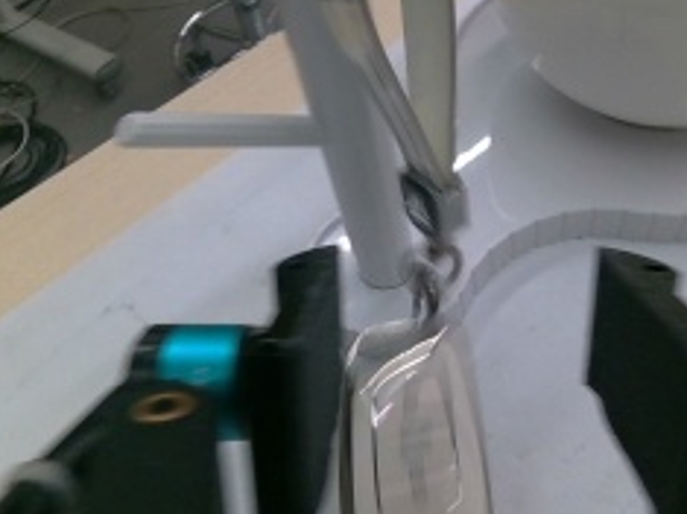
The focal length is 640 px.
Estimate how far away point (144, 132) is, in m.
0.130
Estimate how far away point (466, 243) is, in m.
0.223
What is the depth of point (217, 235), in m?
0.255
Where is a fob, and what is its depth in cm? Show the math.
Position in the image: (416, 503)
Opposite edges: (341, 471), (483, 453)
Span in pixels = √((483 − 341)² + (471 − 453)²) = 143 px
Physical span ≈ 3.6 cm
Distance from the camera = focal length × physical span / span in pixels = 640 × 3.6 / 143 = 16.1 cm
